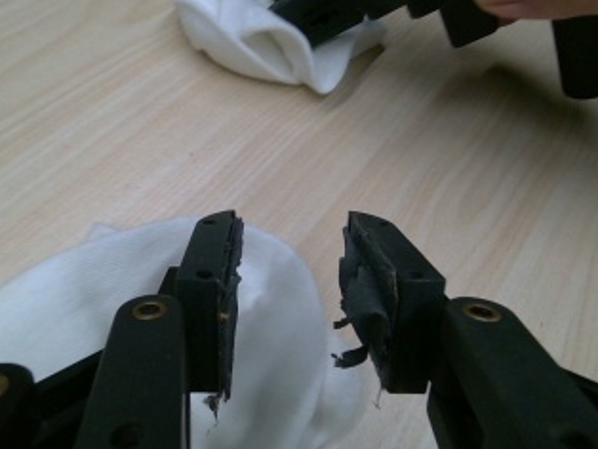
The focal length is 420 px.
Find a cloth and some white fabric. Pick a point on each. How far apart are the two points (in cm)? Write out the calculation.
Cloth: at (39, 326), depth ≈ 9.9 cm
White fabric: at (252, 42), depth ≈ 18.1 cm
Gap across the image ≈ 11.6 cm
Depth gap = 18.1 - 9.9 = 8.2 cm
Distance = √(gap across the image² + depth gap²) = √(11.6² + 8.2²) = 14.2 cm
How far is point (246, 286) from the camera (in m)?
0.122
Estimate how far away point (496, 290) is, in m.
0.150
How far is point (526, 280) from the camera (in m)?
0.154
